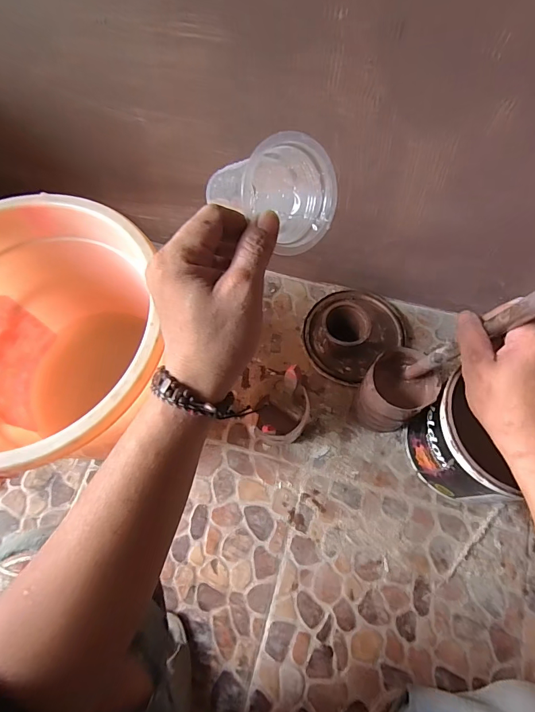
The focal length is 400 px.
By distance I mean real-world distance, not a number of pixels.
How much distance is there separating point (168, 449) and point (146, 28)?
46.1 cm

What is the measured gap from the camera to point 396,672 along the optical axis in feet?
1.704

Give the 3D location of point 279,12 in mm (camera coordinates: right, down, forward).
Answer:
(12, -327, 376)

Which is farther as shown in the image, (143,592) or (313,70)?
(313,70)

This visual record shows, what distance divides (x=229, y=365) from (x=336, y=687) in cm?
53.7

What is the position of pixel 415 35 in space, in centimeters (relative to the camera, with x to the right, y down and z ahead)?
(13.6, -29.4, 36.3)

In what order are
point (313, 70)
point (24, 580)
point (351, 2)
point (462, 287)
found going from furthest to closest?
point (462, 287) > point (313, 70) > point (351, 2) > point (24, 580)

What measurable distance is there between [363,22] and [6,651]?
53.5 cm

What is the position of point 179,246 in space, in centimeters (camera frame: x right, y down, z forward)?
(-4.9, -6.1, 22.0)

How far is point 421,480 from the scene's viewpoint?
609 millimetres

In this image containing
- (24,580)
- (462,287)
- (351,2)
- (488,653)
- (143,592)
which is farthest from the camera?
(462,287)

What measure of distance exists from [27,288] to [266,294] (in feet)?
1.258

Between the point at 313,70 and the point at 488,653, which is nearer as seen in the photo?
the point at 313,70

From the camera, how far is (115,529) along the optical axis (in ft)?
0.720

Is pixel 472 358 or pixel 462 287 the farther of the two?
pixel 462 287

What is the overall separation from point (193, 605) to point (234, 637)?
71mm

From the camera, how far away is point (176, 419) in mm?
225

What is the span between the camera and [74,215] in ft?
1.585

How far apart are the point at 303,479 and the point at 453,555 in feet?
0.775

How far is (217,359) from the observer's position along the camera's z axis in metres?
0.223

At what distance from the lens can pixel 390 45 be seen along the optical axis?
14.76 inches

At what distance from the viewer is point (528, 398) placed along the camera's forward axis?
0.887 feet

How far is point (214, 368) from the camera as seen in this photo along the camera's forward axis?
0.224 metres
